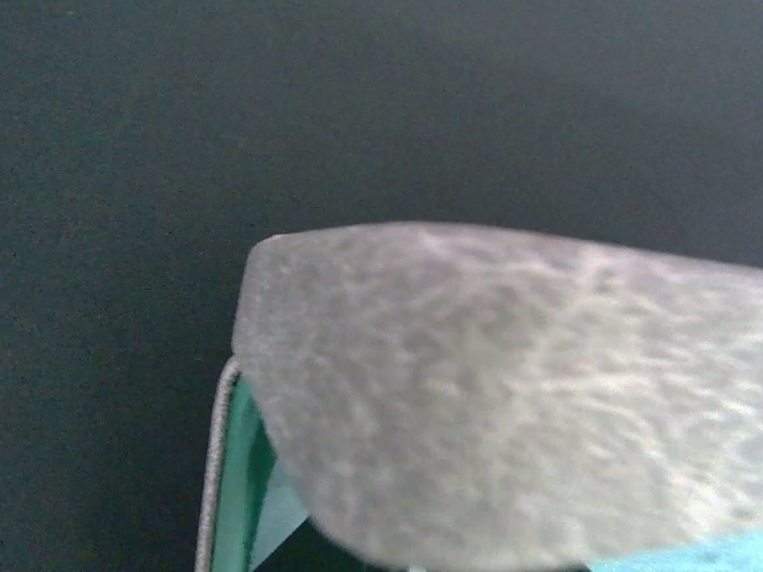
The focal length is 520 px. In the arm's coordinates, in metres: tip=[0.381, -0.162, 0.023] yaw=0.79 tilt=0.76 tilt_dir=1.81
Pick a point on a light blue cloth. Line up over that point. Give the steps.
Light blue cloth: at (747, 552)
Where the gripper would land: (394, 428)
Gap right in the picture ≈ 0.102 m
Gap up in the picture ≈ -0.037 m
Picture right, in the arm's axes = (cos(yaw), sin(yaw)) = (cos(0.79), sin(0.79)) = (0.704, 0.710)
Picture up, in the arm's axes = (-sin(yaw), cos(yaw)) = (-0.710, 0.704)
Move = gap right × picture right + gap up × picture up = 0.102 × (0.704, 0.710) + (-0.037) × (-0.710, 0.704) = (0.098, 0.046) m
New position = tip + move = (0.381, -0.162) + (0.098, 0.046) = (0.479, -0.116) m
Distance to move = √(0.098² + 0.046²) = 0.108 m
Lined up before moving (within 0.02 m)? 0.108 ≥ 0.02, so no
